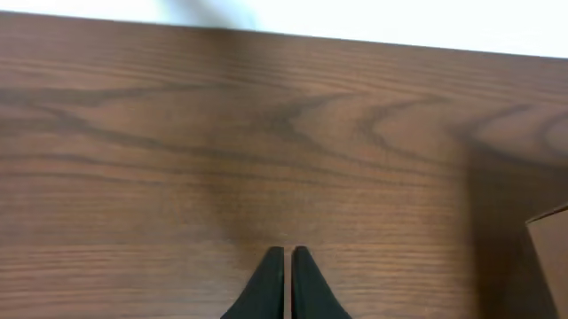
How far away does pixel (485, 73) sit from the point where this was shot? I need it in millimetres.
approximately 330mm

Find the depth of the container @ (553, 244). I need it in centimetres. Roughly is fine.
approximately 19cm

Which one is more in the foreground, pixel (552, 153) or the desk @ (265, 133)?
the desk @ (265, 133)

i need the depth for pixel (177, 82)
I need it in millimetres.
approximately 274mm

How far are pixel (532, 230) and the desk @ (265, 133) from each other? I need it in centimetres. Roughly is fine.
approximately 22cm

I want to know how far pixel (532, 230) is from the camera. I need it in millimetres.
approximately 207mm

